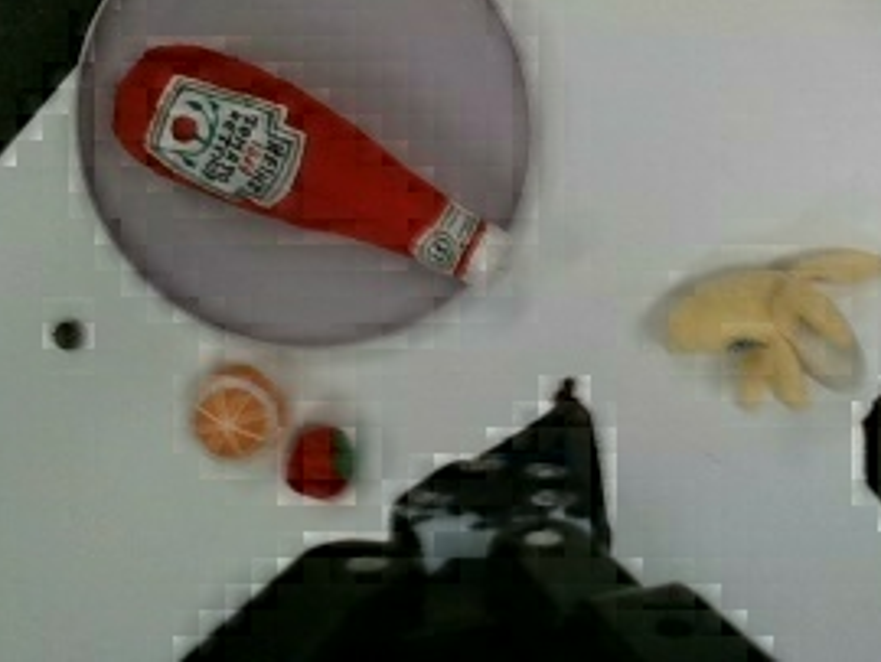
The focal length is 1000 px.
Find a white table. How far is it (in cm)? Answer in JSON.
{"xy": [814, 76], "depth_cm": 60.0}
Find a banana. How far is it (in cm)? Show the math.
Location: (771, 321)
Opposite edges: (762, 262), (791, 406)
Size in the image = sqrt((791 - 762)**2 + (406 - 262)**2) = 147 px
Real size ~ 8.5 cm
Distance from the camera = focal length * real size / size in the image = 1000 * 8.5 / 147 = 57.8 cm
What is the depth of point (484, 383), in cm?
58.4
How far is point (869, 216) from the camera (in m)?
0.59
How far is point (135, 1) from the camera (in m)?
0.55
